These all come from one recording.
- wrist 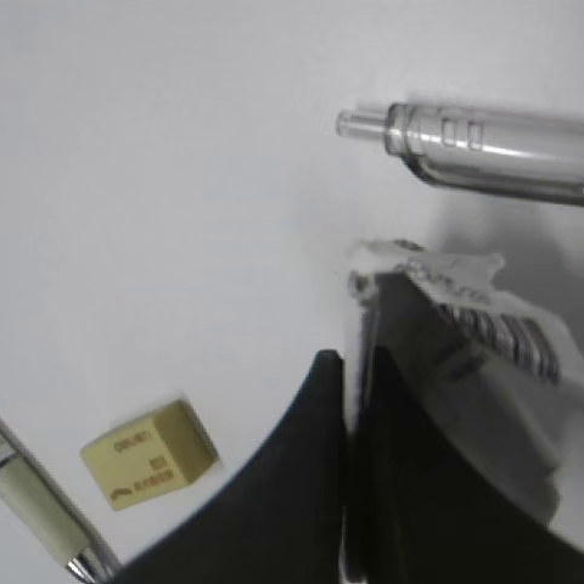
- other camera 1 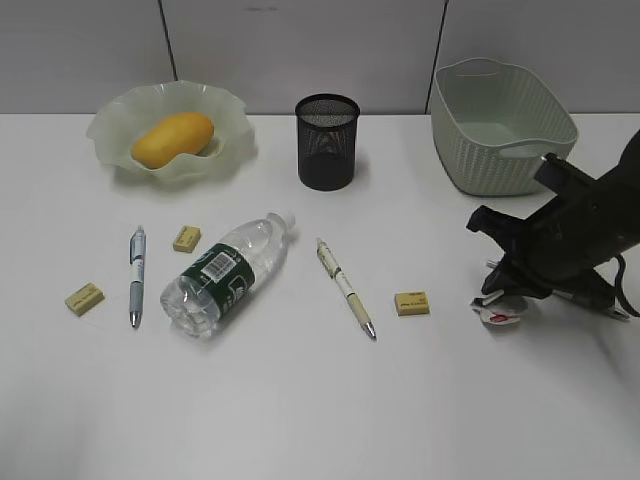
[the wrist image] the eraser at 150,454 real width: 22 millimetres.
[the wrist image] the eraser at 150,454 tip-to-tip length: 34 millimetres.
